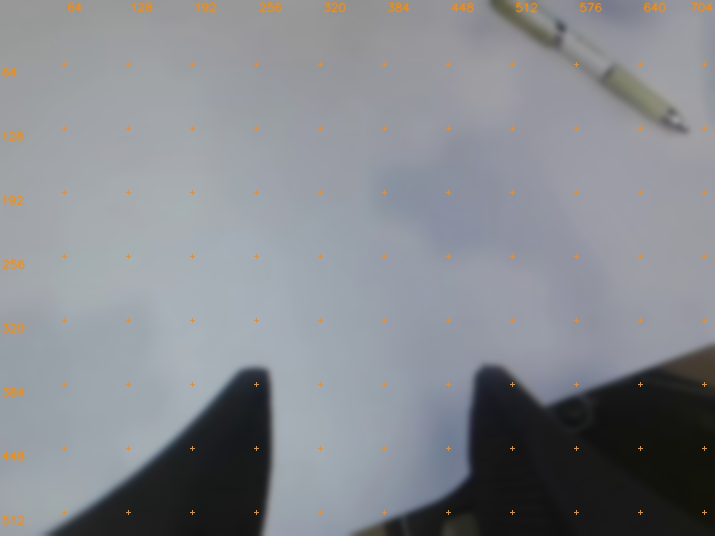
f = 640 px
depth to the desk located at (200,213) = 348 mm.
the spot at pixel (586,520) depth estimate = 72 mm.
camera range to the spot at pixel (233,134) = 354 mm.
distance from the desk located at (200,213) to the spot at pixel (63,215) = 73 mm.
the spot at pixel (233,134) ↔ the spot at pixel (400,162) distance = 94 mm.
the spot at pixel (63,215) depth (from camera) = 348 mm.
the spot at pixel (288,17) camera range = 364 mm.
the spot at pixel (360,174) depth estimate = 351 mm.
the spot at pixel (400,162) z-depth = 352 mm.
